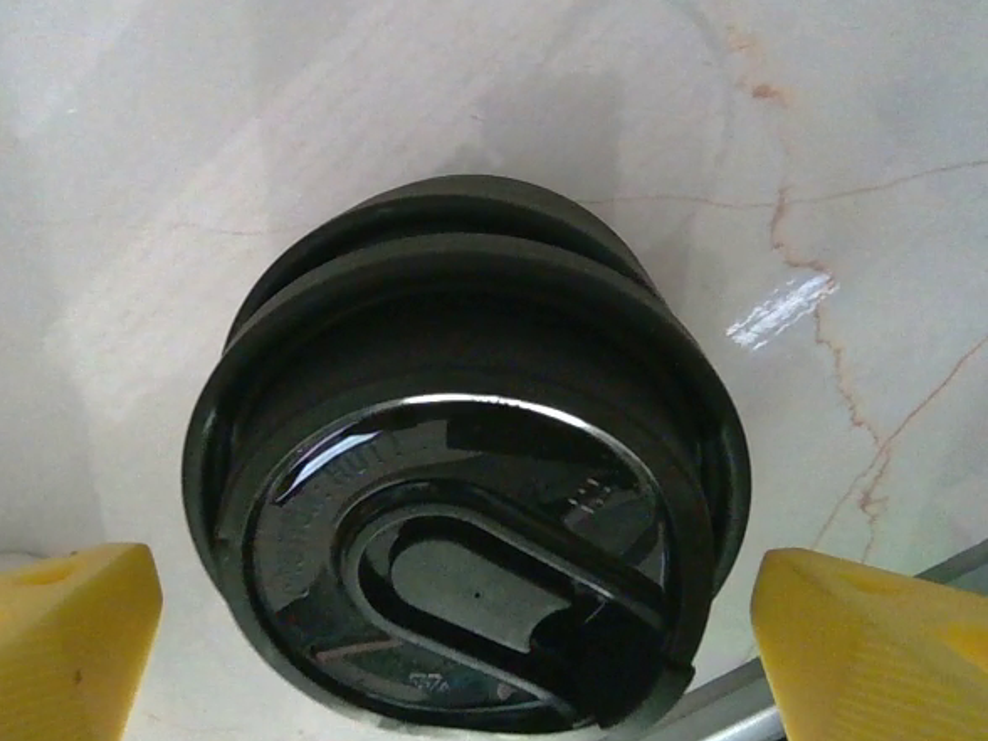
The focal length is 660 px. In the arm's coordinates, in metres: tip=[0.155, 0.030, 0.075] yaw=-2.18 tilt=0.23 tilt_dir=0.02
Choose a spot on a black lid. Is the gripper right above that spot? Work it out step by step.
Black lid: pixel (459, 446)
Spot straight below the gripper: (456, 578)
Offset right in the image ≈ 0.000 m
Offset up in the image ≈ 0.022 m
Image right, in the arm's axes = (cos(yaw), sin(yaw)) = (cos(-2.18), sin(-2.18)) = (-0.572, -0.820)
Image up, in the arm's axes = (-sin(yaw), cos(yaw)) = (0.820, -0.572)
Move = offset right × image right + offset up × image up = 0.000 × (-0.572, -0.820) + 0.022 × (0.820, -0.572) = (0.018, -0.013) m
New position = tip + move = (0.155, 0.030) + (0.018, -0.013) = (0.173, 0.017) m
Length of the move = √(0.018² + (-0.013)²) = 0.022 m
Lined up (within 0.02 m)? 0.022 ≥ 0.02, so no
